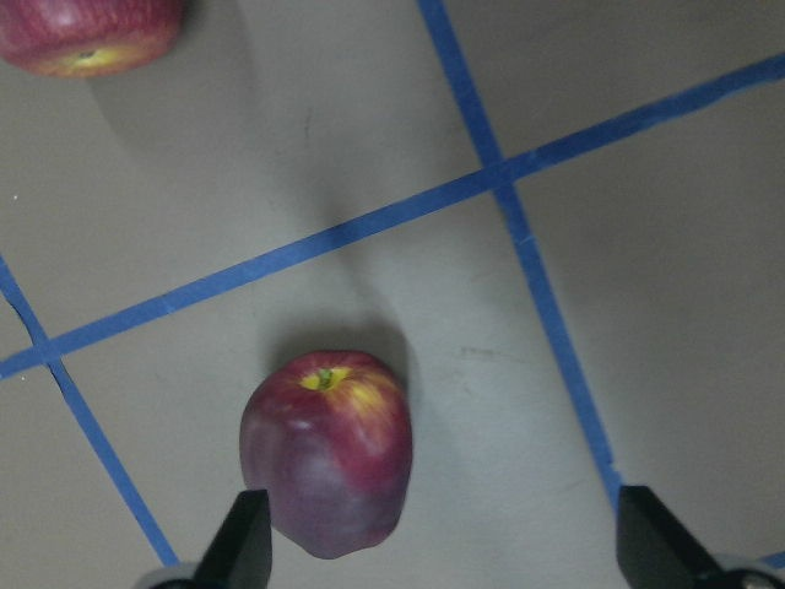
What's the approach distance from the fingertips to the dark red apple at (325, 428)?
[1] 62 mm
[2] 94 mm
[1]
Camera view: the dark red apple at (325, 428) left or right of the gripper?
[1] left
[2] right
[1]
